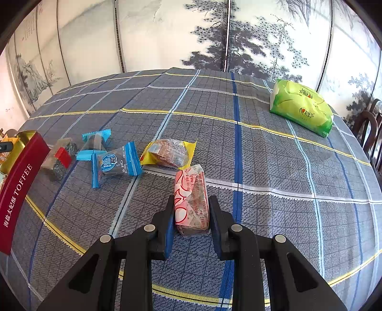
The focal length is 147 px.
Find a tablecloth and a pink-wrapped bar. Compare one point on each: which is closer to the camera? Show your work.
Tablecloth: at (274, 167), depth ≈ 15.5 cm
Pink-wrapped bar: at (191, 198), depth ≈ 10.1 cm
Depths: 10.1 < 15.5
Closer: pink-wrapped bar
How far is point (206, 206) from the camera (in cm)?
9.9
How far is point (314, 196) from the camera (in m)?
0.13
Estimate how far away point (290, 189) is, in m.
0.14
